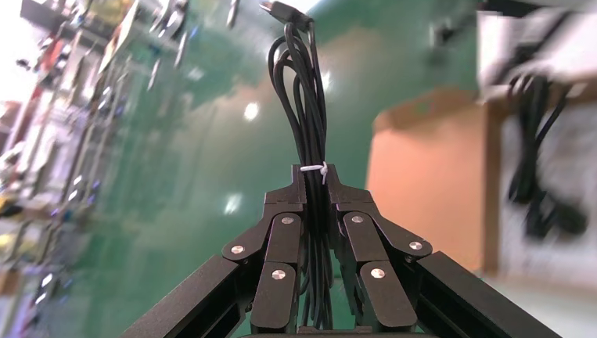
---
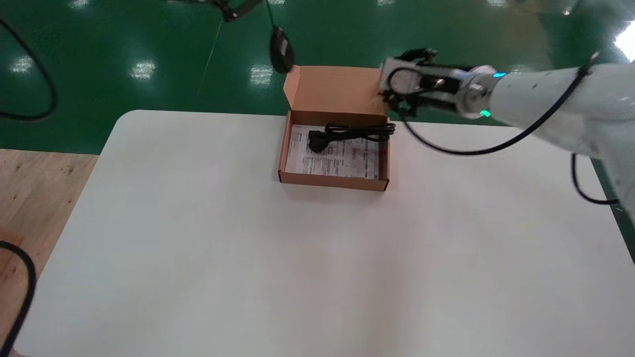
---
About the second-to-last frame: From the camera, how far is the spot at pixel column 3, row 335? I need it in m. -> roughly 3.59m
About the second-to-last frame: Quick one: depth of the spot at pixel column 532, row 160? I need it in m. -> roughly 0.42m
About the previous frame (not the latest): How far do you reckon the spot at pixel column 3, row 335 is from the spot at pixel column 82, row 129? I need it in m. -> roughly 2.47m
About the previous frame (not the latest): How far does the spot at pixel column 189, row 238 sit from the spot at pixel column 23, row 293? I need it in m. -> roughly 3.77m
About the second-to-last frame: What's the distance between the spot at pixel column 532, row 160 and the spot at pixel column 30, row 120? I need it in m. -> roughly 5.23m
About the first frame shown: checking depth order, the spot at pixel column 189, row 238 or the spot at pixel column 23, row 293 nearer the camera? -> the spot at pixel column 189, row 238
